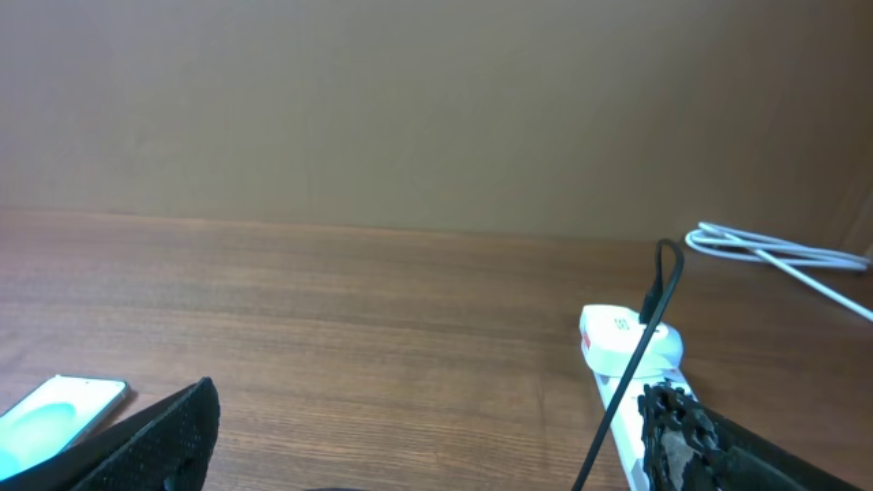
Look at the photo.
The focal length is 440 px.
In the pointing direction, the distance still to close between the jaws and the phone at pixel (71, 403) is 0.17 meters.
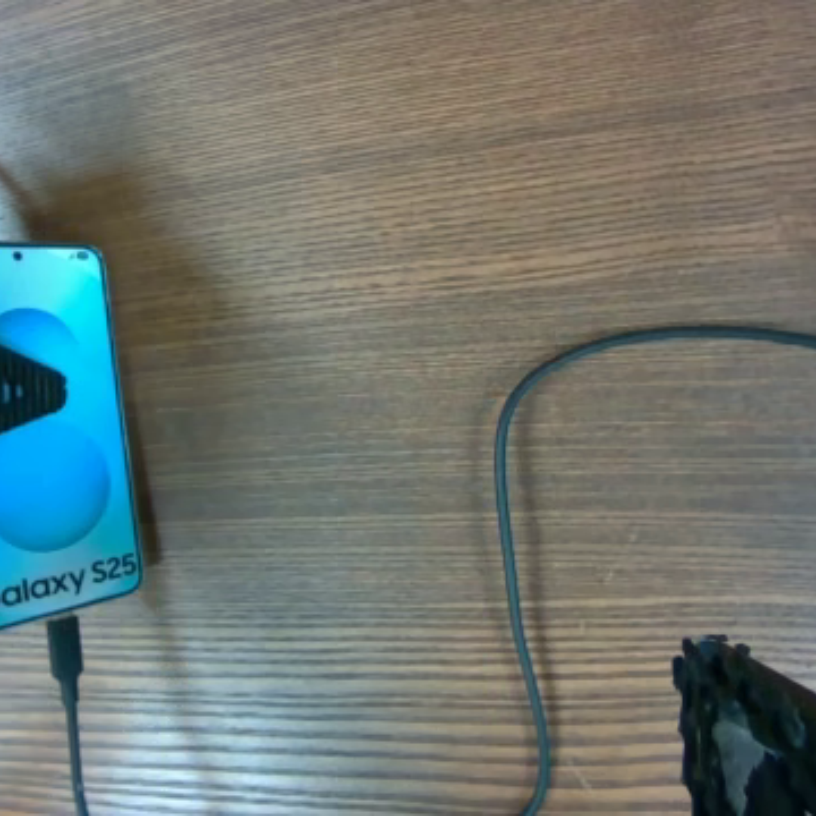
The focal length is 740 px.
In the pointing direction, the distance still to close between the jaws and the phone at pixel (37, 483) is 0.17 meters.
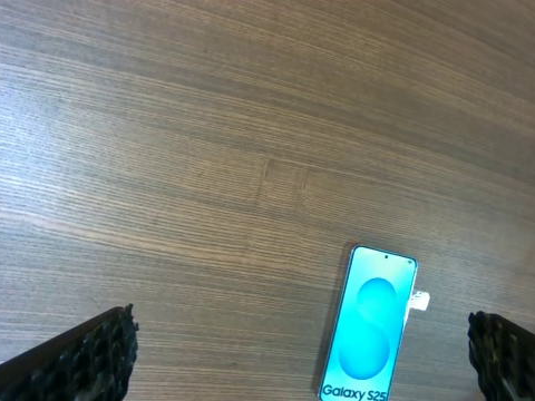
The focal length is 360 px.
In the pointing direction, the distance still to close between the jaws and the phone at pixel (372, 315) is 0.18 meters.
